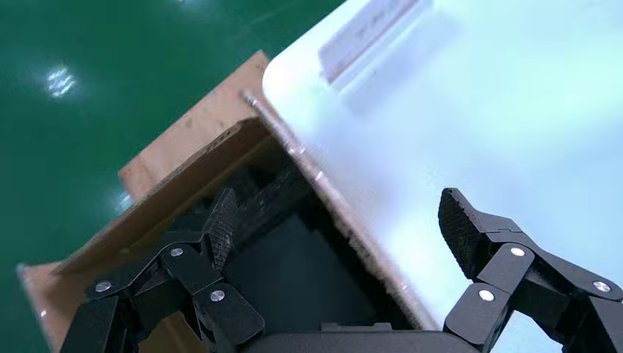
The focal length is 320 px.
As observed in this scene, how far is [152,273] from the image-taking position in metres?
0.103

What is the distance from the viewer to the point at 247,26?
459 mm

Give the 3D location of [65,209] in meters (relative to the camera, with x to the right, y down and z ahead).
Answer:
(-0.380, 0.044, 0.488)

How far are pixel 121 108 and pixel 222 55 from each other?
175 mm

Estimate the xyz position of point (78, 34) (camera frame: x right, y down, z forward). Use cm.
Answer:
(-36.3, -22.6, 49.3)

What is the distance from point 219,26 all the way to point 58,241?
40.9 centimetres

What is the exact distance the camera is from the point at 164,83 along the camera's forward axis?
0.473 metres

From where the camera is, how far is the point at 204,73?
465 millimetres

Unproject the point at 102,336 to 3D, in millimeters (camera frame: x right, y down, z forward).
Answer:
(-51, 38, 77)

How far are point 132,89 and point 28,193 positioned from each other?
0.236 meters

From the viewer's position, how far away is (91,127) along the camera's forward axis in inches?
19.10

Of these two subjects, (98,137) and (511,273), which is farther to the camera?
(98,137)

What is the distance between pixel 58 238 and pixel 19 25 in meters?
0.343

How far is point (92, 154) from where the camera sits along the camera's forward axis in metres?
0.482

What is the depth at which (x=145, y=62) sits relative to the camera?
48.0cm

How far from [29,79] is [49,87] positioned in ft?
0.128

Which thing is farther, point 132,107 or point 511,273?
point 132,107

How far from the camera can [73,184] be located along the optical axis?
487mm

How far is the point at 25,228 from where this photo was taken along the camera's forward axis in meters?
0.496

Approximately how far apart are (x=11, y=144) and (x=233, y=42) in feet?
1.283

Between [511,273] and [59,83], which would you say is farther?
[59,83]
